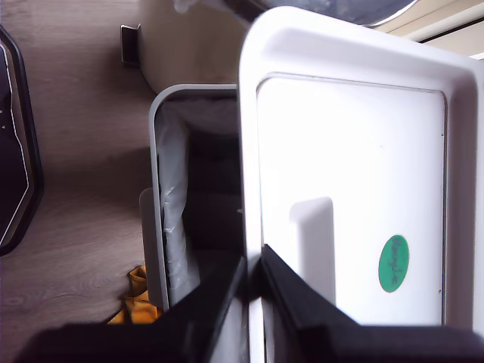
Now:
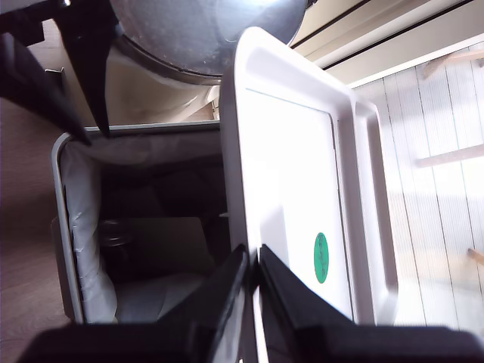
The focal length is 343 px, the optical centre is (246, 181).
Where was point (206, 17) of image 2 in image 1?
out of view
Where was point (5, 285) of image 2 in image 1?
[71, 242]
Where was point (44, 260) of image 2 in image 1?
[109, 221]
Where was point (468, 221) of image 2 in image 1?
out of view
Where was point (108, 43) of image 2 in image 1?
moved
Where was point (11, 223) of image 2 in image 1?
[80, 182]
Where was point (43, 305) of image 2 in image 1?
[105, 265]
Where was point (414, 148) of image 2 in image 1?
out of view
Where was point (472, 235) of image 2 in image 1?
out of view
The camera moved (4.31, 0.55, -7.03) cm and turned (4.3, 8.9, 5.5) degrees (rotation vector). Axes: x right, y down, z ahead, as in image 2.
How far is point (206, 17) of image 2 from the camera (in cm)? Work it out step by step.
Match in image 1: out of view, so can't triangulate
Depth ≈ 37.7 cm
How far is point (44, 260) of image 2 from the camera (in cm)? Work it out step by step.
Match in image 1: (109, 221)
Lens distortion: small
Without the rotation = (109, 221) rotated by (-4.3, -8.9, -5.5) degrees = (47, 269)
Shift in y = 269 - 260 = 9 px, too small to triangulate
Depth ≈ 85.6 cm
